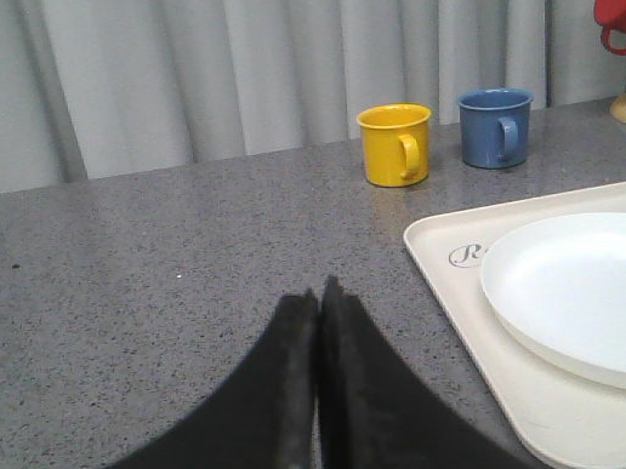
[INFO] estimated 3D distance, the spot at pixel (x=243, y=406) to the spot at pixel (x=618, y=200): 53.3 cm
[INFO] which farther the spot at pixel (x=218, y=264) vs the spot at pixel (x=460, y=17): the spot at pixel (x=460, y=17)
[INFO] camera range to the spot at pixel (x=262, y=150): 76.8 cm
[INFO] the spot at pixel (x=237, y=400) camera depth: 7.7 cm
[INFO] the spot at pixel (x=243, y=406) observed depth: 7.5 cm
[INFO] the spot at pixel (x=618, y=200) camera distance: 52.6 cm
